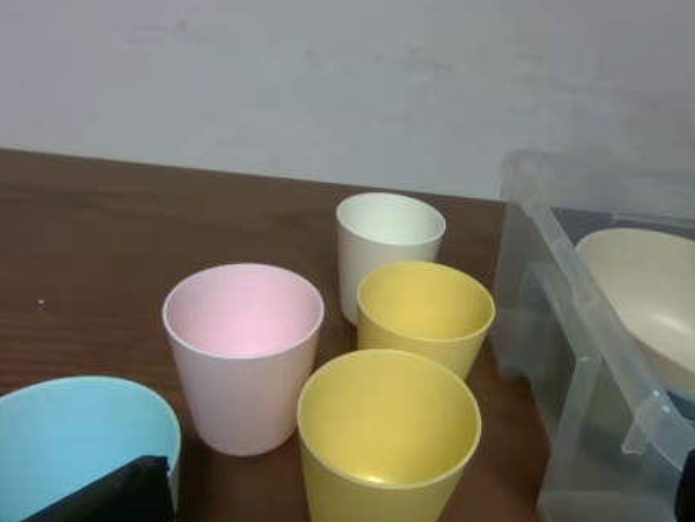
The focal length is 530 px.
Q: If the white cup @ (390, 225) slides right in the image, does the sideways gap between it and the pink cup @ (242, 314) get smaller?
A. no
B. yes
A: A
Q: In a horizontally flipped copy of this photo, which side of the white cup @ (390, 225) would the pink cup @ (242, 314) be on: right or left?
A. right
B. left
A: A
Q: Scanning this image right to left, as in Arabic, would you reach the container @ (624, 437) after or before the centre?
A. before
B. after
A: A
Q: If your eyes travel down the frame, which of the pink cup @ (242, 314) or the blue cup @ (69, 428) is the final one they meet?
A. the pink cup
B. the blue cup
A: B
